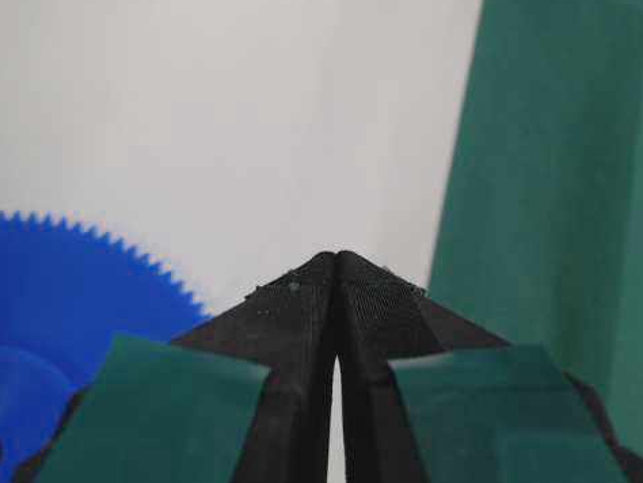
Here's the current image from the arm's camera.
**Question:** What depth does the camera see the large gear located at (10, 335) at in cm? Tell me briefly.
**Answer:** 23.5 centimeters or so.

**Question:** How far would I have to move to get from the large gear located at (10, 335) to point (609, 140) in a straight line in cm? Tell me briefly.
**Answer:** About 22.1 centimeters apart.

**Question:** Is point (609, 140) farther from the camera than point (144, 208)?
**Answer:** yep

